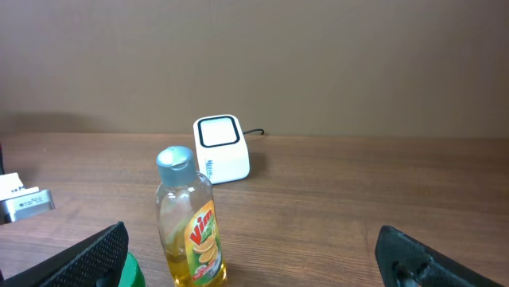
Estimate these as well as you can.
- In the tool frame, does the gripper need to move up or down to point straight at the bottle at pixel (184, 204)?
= down
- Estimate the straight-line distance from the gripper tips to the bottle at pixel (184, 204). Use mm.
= 148
